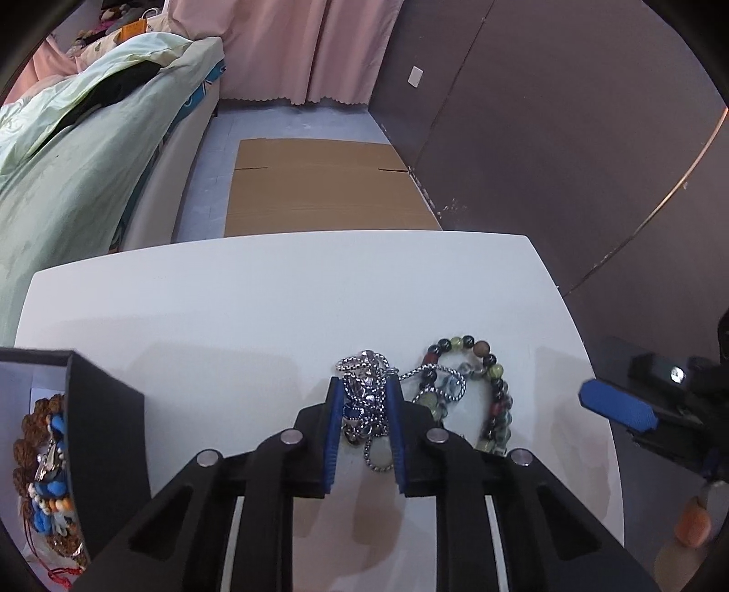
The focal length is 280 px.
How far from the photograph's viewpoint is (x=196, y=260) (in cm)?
14.3

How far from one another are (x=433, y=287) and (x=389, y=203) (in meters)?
0.82

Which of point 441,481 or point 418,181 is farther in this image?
point 418,181

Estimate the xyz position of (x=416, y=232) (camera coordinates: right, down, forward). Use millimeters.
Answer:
(37, -57, 195)

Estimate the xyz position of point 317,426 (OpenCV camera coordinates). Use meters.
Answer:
(-0.016, 0.037, 0.085)

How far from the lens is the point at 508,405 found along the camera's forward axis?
13.8 cm

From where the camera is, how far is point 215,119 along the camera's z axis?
3.305 feet

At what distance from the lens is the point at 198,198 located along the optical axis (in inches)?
29.20

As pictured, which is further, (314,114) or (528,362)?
(314,114)

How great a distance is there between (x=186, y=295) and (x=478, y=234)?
217 mm

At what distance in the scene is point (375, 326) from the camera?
0.15 m

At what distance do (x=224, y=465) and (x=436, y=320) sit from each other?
134 mm

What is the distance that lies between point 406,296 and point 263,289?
0.08 metres

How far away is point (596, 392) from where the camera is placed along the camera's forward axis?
4.60 inches

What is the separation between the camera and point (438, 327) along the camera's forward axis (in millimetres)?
161

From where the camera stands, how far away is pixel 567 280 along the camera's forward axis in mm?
498

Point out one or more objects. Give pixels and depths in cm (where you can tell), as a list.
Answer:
- beaded bracelet (488, 392)
- glossy white table (227, 308): 13.5 cm
- black jewelry box (105, 432)
- bunched silver chain necklace (366, 392)

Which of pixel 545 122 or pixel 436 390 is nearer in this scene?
pixel 436 390
